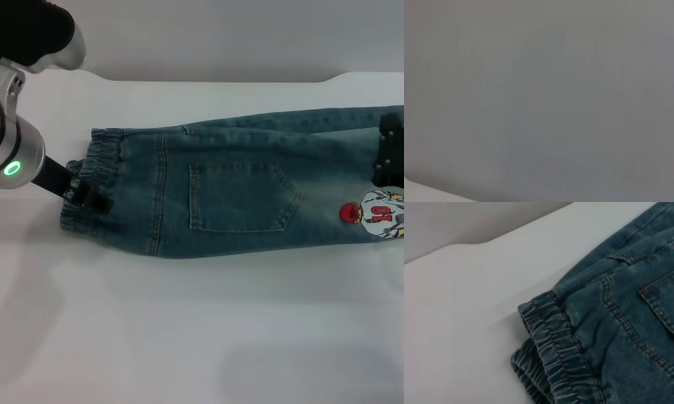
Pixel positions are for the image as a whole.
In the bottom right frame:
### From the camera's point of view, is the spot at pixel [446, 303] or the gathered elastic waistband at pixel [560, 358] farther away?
the spot at pixel [446, 303]

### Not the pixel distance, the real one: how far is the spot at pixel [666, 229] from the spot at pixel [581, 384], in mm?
~212 mm

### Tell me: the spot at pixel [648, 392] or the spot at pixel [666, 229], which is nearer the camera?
the spot at pixel [648, 392]

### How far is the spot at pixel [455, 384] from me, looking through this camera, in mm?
~258 mm

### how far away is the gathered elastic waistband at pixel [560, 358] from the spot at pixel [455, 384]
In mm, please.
~108 mm

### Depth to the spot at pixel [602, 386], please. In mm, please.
~239 mm

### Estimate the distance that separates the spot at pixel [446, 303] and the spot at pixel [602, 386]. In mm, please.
~196 mm

